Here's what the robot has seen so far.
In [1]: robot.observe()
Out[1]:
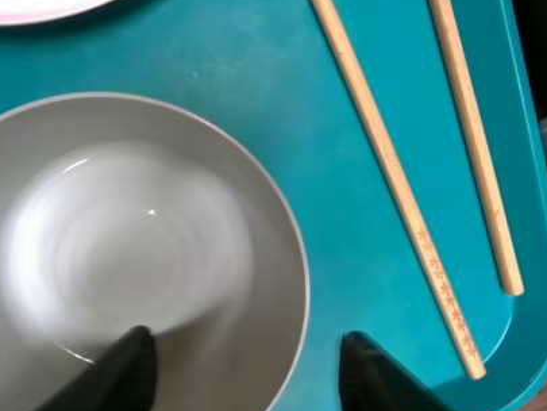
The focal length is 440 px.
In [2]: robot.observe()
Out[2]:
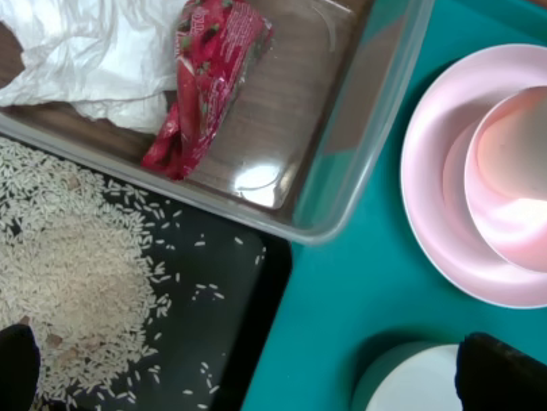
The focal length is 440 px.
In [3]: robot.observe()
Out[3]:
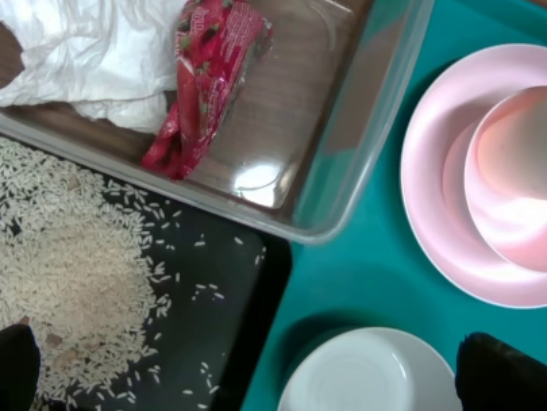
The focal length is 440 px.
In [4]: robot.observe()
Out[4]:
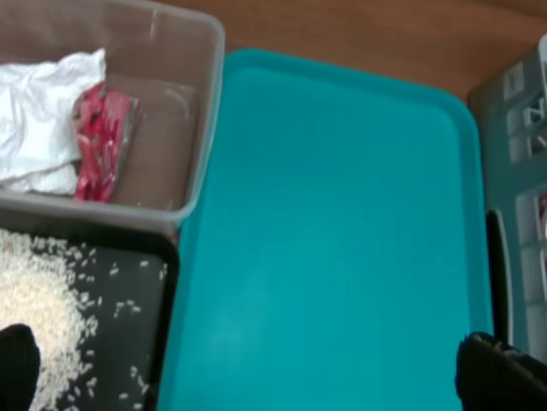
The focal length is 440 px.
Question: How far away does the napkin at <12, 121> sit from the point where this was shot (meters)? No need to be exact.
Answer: 0.36 metres

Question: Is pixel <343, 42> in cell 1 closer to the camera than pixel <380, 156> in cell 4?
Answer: Yep

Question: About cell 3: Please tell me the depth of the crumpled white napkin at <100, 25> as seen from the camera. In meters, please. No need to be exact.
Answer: 0.25 metres

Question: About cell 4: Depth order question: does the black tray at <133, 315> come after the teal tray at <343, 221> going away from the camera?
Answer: Nope

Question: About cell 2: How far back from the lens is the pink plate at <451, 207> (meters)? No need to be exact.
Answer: 0.32 metres

